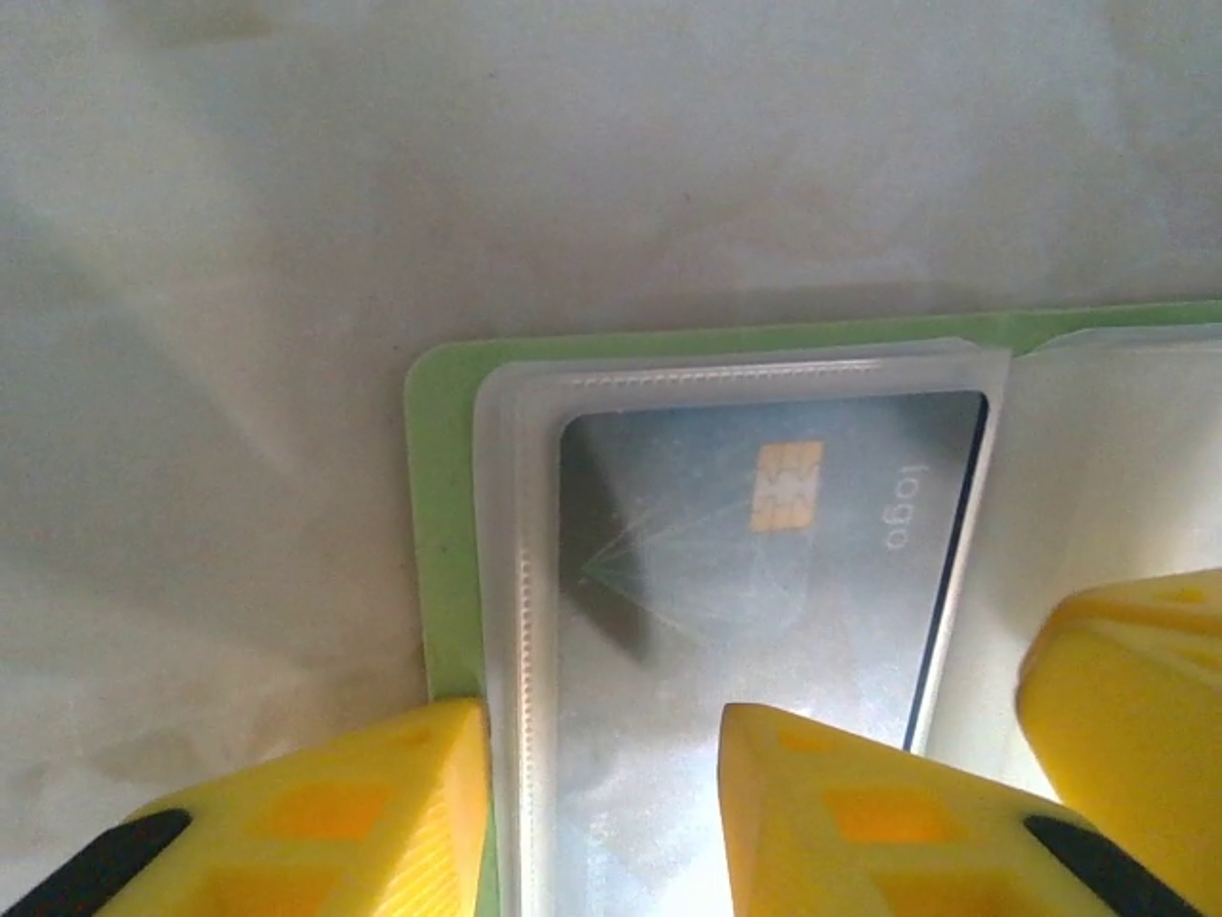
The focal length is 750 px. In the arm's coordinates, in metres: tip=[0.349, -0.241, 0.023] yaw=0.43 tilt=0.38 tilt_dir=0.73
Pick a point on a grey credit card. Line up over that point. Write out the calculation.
Grey credit card: pixel (764, 554)
Spot straight below the gripper: (584, 703)
Offset right in the picture ~ 0.025 m
Offset up in the picture ~ 0.019 m
Picture right, in the arm's axes = (cos(yaw), sin(yaw)) = (cos(0.43), sin(0.43)) = (0.909, 0.417)
Picture up, in the arm's axes = (-sin(yaw), cos(yaw)) = (-0.417, 0.909)
Move = offset right * picture right + offset up * picture up = 0.025 * (0.909, 0.417) + 0.019 * (-0.417, 0.909) = (0.015, 0.028) m
New position = tip + move = (0.349, -0.241) + (0.015, 0.028) = (0.364, -0.213) m
Length of the move = sqrt(0.015**2 + 0.028**2) = 0.032 m
Lined up to begin with (within 0.02 m)? 0.032 >= 0.02, so no
